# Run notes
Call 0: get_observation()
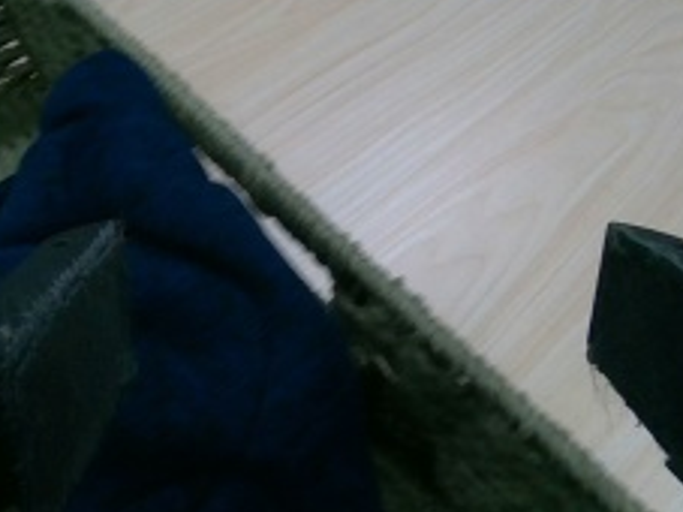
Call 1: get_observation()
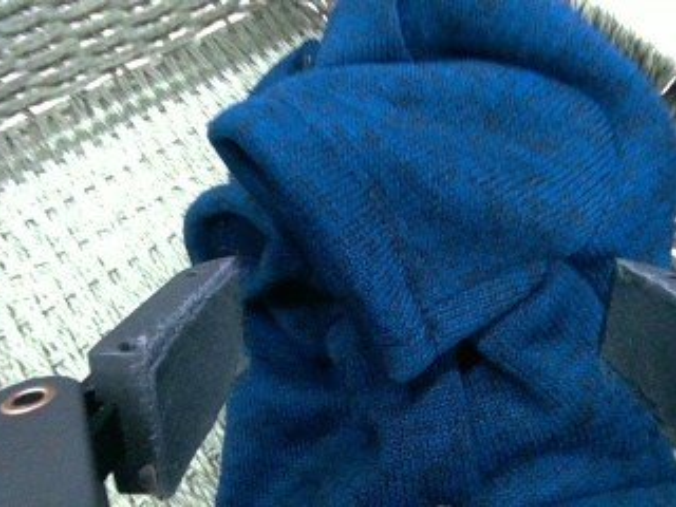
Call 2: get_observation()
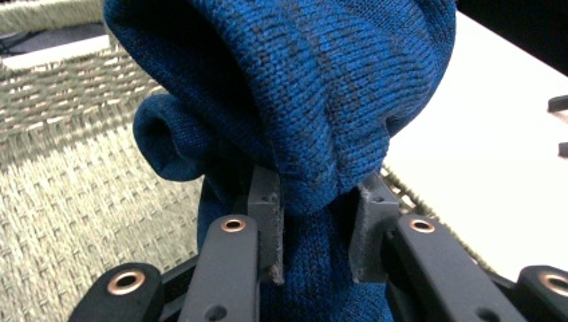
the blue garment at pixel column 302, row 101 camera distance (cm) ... 7
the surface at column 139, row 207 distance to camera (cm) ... 25
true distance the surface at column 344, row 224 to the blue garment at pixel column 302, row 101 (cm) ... 4
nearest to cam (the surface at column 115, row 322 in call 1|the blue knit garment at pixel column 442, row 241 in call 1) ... blue knit garment at pixel column 442, row 241 in call 1
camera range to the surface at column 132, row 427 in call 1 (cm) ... 7
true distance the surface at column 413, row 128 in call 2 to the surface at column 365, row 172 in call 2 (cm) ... 33
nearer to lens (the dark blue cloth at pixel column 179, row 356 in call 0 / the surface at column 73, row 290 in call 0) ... surface at column 73, row 290 in call 0
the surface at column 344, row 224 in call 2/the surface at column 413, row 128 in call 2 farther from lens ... surface at column 413, row 128 in call 2
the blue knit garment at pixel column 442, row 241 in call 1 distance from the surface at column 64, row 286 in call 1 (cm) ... 19
